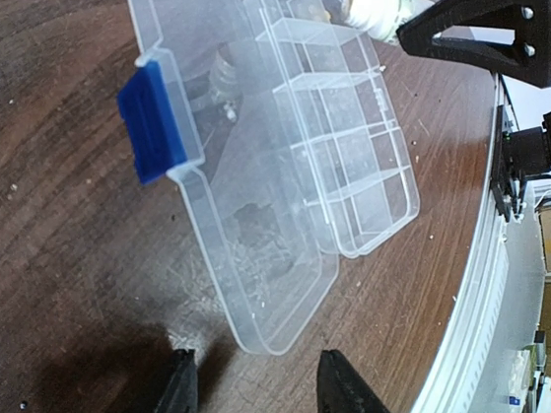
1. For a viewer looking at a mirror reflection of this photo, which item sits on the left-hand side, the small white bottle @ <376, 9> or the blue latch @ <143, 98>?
The small white bottle.
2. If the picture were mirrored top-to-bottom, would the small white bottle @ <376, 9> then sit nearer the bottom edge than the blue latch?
Yes.
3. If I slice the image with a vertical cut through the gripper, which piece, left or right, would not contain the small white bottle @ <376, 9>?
Left.
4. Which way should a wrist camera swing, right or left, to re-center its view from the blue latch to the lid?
Right.
